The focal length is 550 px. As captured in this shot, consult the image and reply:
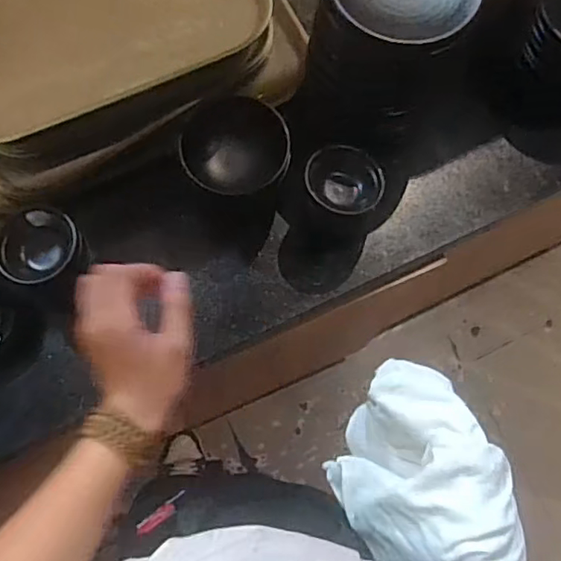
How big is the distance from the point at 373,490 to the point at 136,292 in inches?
11.19

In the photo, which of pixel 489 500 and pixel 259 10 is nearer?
pixel 489 500

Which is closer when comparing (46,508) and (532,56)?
(46,508)

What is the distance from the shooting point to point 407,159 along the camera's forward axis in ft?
2.14

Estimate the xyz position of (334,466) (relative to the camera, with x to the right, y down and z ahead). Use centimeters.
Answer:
(5.4, 18.4, 55.3)

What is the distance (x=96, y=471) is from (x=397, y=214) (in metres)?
0.43

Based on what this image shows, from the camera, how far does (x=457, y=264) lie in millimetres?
1442

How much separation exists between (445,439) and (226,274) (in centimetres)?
29.5

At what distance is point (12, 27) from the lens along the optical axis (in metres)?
0.64

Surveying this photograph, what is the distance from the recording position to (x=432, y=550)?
43.8cm

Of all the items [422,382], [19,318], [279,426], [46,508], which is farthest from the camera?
[279,426]

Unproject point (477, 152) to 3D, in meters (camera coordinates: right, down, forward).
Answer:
(0.239, -0.155, 0.679)

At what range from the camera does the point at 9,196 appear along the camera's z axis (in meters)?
0.63

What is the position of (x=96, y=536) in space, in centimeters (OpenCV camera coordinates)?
(-13.7, 18.9, 40.9)

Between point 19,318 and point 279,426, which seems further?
point 279,426

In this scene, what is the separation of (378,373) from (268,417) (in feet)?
3.26

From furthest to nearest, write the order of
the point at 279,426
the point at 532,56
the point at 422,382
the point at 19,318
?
the point at 279,426 → the point at 532,56 → the point at 19,318 → the point at 422,382

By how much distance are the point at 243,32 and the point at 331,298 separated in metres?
0.32

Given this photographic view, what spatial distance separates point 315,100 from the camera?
62.1 centimetres

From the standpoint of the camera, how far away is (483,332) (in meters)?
1.49

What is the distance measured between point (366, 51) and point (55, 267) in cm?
39.7

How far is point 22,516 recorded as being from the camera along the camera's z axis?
0.39 m

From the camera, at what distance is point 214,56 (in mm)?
632
